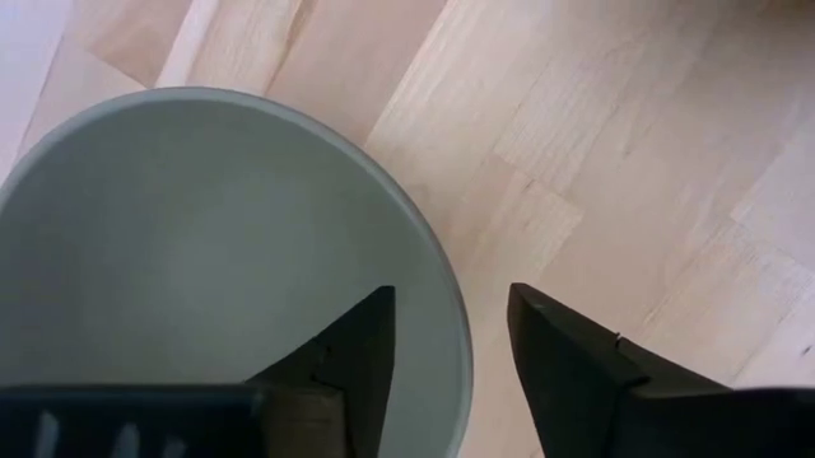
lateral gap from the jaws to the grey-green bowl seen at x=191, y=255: Left by 9.8 centimetres
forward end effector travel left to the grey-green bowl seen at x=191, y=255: 5.4 centimetres
